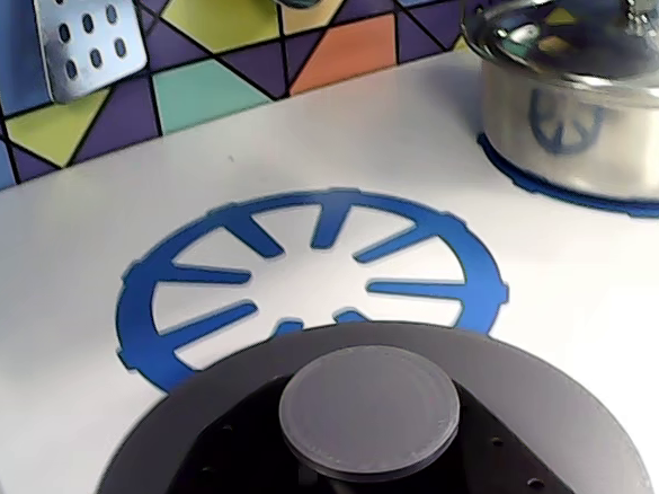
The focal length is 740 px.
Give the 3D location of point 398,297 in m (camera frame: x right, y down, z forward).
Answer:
(0.015, 0.011, 0.163)

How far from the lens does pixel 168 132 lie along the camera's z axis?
0.257m

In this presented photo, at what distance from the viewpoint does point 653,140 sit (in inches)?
7.00

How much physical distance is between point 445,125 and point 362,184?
0.051 meters

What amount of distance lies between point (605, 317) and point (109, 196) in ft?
0.469

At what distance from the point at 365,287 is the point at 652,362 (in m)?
0.063

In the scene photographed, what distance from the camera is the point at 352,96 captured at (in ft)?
0.912

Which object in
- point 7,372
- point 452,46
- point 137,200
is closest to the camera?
point 7,372

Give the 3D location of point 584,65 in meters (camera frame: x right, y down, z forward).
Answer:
(0.066, -0.047, 0.187)

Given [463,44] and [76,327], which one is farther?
[463,44]

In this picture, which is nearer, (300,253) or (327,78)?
(300,253)

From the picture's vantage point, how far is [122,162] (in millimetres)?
239

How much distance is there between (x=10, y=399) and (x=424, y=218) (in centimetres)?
10.8

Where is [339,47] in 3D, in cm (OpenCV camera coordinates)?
(0.4, -7.7, 28.6)

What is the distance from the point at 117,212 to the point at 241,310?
66 mm

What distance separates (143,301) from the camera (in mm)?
169

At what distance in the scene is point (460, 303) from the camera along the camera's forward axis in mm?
160

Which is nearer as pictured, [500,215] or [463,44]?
[500,215]

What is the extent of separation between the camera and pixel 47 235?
200 mm

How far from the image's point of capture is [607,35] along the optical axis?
20.5 cm

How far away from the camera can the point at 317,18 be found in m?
0.274

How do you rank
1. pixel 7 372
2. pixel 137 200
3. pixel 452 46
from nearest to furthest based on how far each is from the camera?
pixel 7 372
pixel 137 200
pixel 452 46

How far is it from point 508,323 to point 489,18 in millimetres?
116
